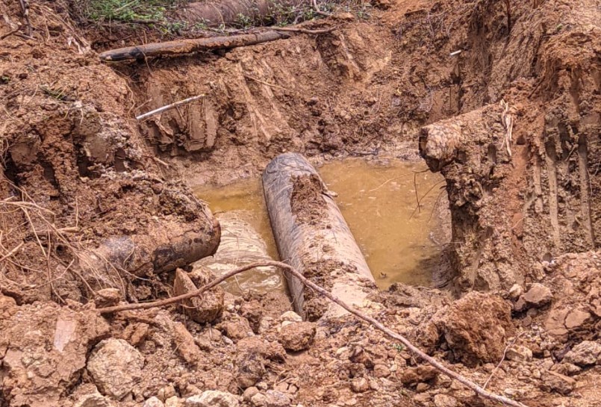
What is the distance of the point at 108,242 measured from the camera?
450 centimetres

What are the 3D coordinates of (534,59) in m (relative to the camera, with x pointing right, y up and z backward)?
(2.59, 1.59, -6.42)

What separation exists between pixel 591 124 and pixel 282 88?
18.6ft

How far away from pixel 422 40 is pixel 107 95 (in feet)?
20.4

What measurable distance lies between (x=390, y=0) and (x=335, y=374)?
32.0 feet

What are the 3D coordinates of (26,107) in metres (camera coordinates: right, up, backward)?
(-2.38, 0.83, -5.04)

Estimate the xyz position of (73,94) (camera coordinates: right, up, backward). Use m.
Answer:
(-2.16, 1.04, -5.52)

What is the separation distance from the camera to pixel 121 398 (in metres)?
2.94

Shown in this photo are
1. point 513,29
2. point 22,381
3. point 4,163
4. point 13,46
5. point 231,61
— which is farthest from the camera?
point 231,61

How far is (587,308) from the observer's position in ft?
10.9

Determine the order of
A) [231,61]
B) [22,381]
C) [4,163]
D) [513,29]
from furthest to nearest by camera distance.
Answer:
[231,61]
[513,29]
[4,163]
[22,381]

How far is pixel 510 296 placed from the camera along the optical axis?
12.1ft

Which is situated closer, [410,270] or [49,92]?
[49,92]

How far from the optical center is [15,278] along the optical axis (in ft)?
12.1

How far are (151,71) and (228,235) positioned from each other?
3017 millimetres

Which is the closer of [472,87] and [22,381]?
[22,381]

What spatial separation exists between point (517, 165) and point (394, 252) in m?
2.01

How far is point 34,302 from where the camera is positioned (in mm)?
3314

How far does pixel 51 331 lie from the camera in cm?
302

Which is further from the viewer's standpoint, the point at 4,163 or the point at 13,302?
the point at 4,163

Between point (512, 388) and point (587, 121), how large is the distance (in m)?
3.09

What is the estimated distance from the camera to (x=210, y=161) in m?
9.29

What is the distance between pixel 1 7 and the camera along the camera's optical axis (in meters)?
6.90
